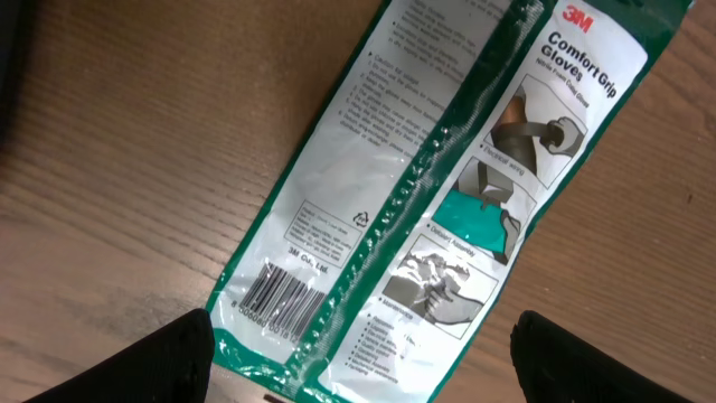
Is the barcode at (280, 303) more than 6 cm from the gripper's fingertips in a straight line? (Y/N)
Y
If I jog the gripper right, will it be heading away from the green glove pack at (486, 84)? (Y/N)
N
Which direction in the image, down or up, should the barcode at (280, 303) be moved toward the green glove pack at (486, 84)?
up
